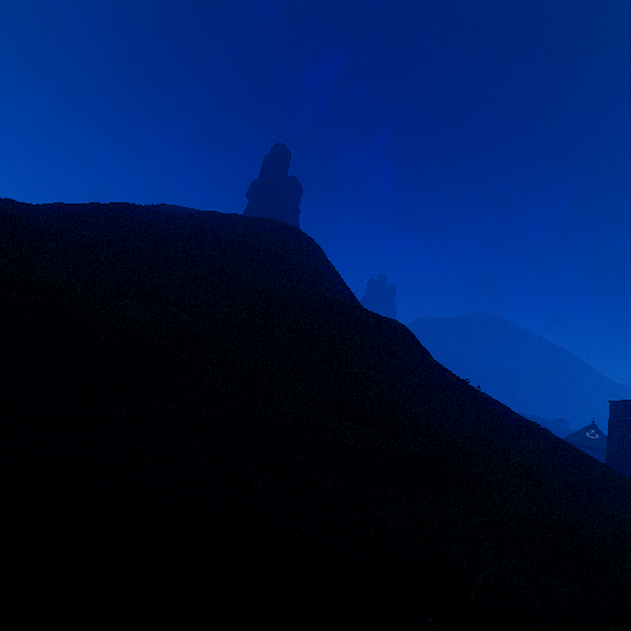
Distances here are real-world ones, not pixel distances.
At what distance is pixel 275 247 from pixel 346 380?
23.6m

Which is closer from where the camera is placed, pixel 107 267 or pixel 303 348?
pixel 303 348

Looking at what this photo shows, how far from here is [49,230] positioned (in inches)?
952

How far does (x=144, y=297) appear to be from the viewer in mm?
22124

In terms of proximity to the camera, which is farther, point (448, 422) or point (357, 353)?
point (448, 422)

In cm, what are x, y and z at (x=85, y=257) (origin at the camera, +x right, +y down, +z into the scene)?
(-1455, -366, 2381)

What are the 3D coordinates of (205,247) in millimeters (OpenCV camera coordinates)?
(-9797, -5996, 33874)

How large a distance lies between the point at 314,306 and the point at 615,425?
47.7 metres

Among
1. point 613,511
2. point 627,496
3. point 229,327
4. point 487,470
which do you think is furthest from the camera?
point 627,496

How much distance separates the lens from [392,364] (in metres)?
28.2

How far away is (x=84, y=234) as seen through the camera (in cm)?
2713

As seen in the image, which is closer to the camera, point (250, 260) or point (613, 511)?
point (613, 511)

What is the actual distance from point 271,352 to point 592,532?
1647 centimetres

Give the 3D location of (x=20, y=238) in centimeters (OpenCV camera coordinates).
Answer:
(-1632, -427, 2055)

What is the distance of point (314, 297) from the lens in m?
30.8

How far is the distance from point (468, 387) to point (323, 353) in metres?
16.2

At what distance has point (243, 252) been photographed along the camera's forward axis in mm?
36414

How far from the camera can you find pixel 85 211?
33.0 m

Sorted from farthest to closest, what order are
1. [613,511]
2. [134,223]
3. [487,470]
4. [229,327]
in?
1. [134,223]
2. [613,511]
3. [229,327]
4. [487,470]

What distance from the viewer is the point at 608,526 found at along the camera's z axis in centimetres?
2090

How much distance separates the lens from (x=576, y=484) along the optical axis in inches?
1003

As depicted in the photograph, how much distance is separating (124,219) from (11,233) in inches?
566

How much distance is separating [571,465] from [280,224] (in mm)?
36426
